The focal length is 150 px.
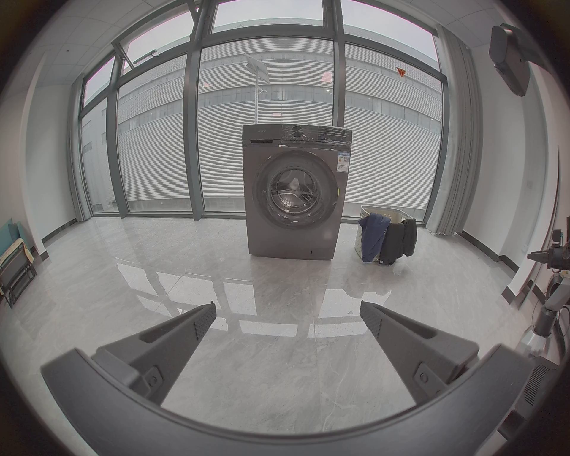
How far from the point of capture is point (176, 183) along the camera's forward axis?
5.221 ft

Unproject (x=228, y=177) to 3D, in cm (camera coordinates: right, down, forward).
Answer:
(-60.8, -54.8, 158.3)

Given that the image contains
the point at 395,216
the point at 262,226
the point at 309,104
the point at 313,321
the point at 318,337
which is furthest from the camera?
the point at 309,104

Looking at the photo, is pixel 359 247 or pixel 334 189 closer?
pixel 334 189

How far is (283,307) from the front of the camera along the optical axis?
2.330 feet

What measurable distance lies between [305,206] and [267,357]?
77.2cm

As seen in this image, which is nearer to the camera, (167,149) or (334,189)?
(334,189)

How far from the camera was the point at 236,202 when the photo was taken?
170.4 cm

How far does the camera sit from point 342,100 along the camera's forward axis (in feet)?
3.61

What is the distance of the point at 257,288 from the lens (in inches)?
32.34

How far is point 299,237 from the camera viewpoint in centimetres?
97.8

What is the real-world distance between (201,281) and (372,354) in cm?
95.0

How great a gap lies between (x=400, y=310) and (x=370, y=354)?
1.082 ft

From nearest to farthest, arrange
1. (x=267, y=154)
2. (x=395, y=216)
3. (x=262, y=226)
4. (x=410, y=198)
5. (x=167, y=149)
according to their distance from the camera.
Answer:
(x=267, y=154) < (x=262, y=226) < (x=395, y=216) < (x=167, y=149) < (x=410, y=198)

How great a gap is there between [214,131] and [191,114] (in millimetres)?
309

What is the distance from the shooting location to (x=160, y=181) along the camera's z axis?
5.181 ft

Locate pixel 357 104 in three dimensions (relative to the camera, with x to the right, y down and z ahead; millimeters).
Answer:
(736, -1252, 1217)

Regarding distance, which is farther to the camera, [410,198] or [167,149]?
[410,198]

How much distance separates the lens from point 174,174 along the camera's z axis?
1541 mm

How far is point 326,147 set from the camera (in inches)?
29.06

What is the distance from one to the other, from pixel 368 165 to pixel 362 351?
5.440ft

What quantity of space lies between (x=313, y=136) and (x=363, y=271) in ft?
2.89

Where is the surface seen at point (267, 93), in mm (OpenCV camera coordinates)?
(-166, -1302, 1197)
